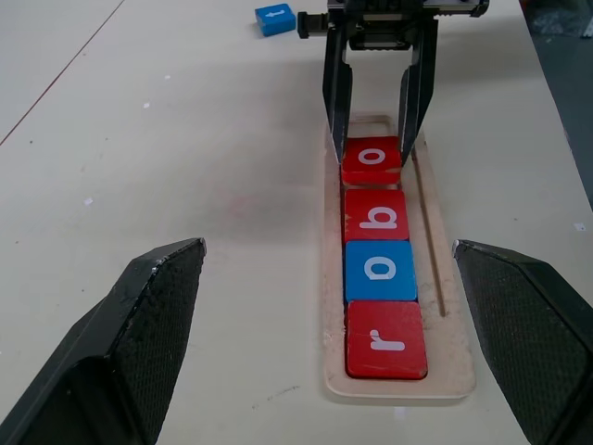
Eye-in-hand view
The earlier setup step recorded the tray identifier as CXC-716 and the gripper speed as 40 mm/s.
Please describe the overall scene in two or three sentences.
A light wooden tray on a pale tabletop holds a column of red and blue blocks marked with white letters. A black gripper is positioned around the block at the far end of the tray, while another blue block lies on the table beyond it. Two dark gripper fingers appear at the left and right edges of the view.
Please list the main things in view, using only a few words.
Lettered blocks, wooden tray, black grippers, tabletop
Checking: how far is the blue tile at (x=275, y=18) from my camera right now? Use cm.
30.6
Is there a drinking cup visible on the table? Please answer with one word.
No
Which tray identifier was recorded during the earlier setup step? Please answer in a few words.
CXC-716
